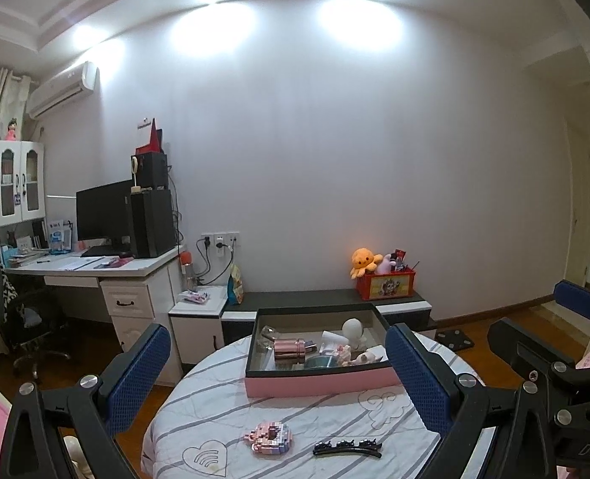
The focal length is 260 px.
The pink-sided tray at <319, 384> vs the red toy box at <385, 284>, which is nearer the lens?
The pink-sided tray
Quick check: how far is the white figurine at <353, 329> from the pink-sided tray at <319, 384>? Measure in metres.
0.140 metres
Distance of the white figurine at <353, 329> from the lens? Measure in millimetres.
473 millimetres
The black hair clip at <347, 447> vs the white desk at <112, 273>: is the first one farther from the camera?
No
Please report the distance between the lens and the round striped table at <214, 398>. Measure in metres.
0.351 metres
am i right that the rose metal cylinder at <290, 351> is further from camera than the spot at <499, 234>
No
